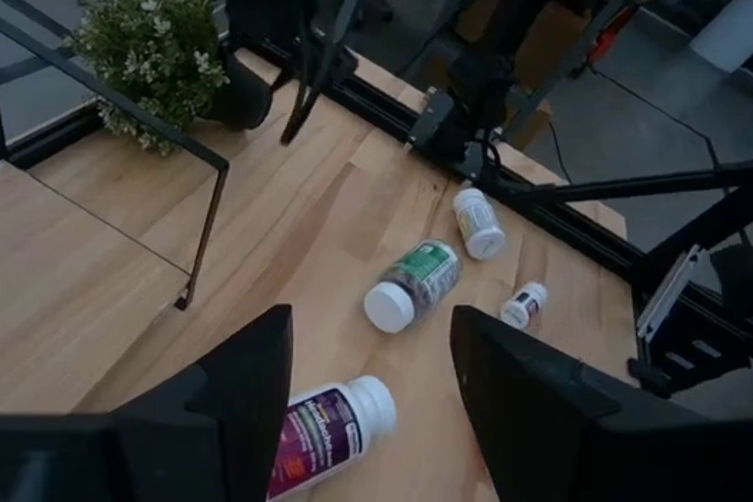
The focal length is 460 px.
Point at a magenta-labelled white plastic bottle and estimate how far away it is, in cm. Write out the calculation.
Position in the image: (333, 429)
Opposite edges: (301, 393), (339, 470)
Apparent size = sqrt((339 - 301)^2 + (470 - 393)^2) = 86 px
True size ≈ 6.2 cm
Distance from the camera = focal length * true size / apparent size = 460 * 6.2 / 86 = 33.2 cm
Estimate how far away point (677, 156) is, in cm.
370.0
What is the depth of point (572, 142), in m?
3.154
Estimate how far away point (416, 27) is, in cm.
323.3
